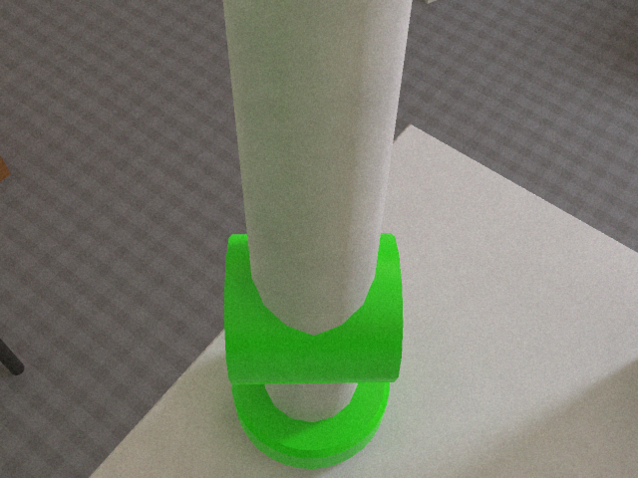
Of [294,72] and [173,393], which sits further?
[173,393]

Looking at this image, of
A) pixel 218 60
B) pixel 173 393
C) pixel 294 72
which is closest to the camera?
pixel 294 72

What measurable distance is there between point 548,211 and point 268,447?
1.003 feet

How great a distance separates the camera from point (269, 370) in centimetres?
37.5

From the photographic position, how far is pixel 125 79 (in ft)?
6.358

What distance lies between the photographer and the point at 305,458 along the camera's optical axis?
468 mm

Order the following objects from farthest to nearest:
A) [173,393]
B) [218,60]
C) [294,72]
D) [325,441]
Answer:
1. [218,60]
2. [173,393]
3. [325,441]
4. [294,72]

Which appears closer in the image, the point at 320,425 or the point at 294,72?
the point at 294,72

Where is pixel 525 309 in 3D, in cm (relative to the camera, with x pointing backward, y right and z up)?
(-56.0, 15.9, -5.4)

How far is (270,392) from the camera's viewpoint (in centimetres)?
47.0

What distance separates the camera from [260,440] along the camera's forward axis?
1.548ft

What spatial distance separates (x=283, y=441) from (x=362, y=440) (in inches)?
2.03

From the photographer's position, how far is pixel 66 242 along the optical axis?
1.671 m

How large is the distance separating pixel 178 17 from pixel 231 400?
1.749 meters

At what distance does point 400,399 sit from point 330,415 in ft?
0.227

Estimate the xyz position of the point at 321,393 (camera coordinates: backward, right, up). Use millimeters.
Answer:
(-432, 1, -92)

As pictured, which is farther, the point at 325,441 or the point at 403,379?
the point at 403,379

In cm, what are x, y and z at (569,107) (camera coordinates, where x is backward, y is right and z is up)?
(-191.4, 65.8, 34.7)

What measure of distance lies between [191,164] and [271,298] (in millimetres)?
1487

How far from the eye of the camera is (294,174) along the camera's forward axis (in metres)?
0.271

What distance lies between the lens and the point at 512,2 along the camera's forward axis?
6.962 ft

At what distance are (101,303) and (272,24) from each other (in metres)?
1.462

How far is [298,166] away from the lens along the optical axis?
267 millimetres
